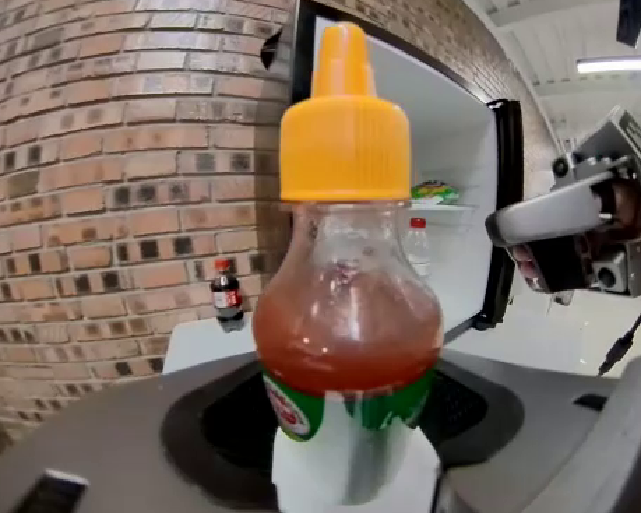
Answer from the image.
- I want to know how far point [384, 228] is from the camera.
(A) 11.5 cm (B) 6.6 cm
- B
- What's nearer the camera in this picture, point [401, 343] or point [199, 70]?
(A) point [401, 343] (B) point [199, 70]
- A
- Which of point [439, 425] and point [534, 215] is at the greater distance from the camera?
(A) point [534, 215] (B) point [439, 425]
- A
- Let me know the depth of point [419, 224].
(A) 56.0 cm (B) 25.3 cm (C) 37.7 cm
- C
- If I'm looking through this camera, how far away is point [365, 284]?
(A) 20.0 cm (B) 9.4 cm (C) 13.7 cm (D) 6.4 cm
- D
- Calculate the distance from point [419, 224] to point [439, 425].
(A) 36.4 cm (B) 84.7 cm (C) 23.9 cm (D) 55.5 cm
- A
